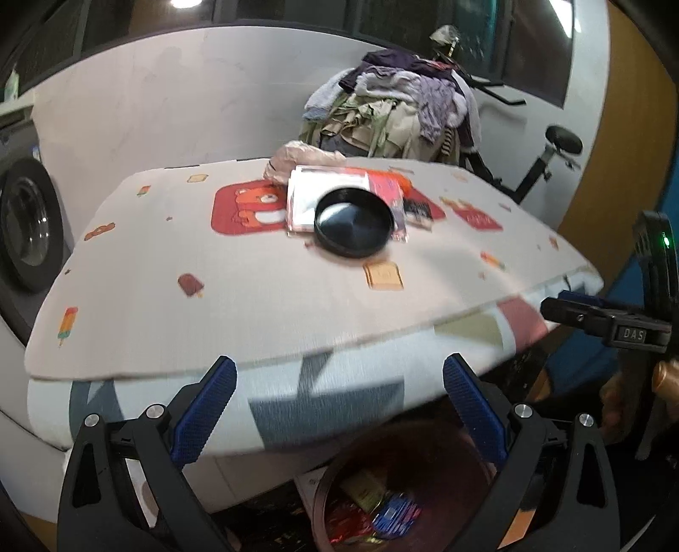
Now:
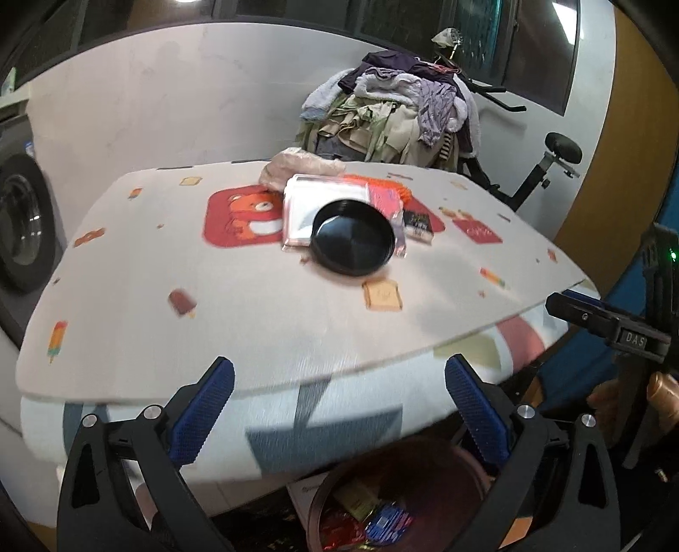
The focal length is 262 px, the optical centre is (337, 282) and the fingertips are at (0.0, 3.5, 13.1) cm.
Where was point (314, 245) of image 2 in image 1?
[317, 231]
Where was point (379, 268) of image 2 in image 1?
[380, 251]
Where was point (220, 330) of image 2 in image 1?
[227, 308]
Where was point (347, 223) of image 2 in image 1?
[348, 210]
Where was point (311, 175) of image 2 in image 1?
[313, 166]
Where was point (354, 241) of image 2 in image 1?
[355, 225]
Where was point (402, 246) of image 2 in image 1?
[403, 231]
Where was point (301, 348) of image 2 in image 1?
[304, 324]
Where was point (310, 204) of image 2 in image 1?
[312, 193]
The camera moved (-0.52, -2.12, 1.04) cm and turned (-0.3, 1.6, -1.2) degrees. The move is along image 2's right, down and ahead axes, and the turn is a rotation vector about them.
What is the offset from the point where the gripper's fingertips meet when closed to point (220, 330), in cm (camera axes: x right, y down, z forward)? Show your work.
Same point in image 1: (227, 308)
Lens distortion: too large to triangulate
Estimated depth ≈ 20.8 cm
Right of the camera ≈ -10.1 cm
Down from the camera ≈ 4.2 cm
From the fingertips = (right, down, depth) - fingertips = (-10.1, 4.2, 20.8) - (0.0, 3.5, 13.1) = (-10.1, 0.7, 7.7) cm
Between the fingers? no
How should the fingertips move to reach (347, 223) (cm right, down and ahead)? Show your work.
Same point in image 1: (348, 210)
Lens distortion: too large to triangulate
Estimated depth ≈ 29.4 cm
Right of the camera = (x - centre x) × depth / focal length = (347 - 337) × 29.4 / 262 = 1.1 cm
Down from the camera = (y - centre y) × depth / focal length = (223 - 282) × 29.4 / 262 = -6.6 cm
From the fingertips = (right, down, depth) - fingertips = (1.1, -6.6, 29.4) - (0.0, 3.5, 13.1) = (1.1, -10.1, 16.3) cm
Between the fingers? no
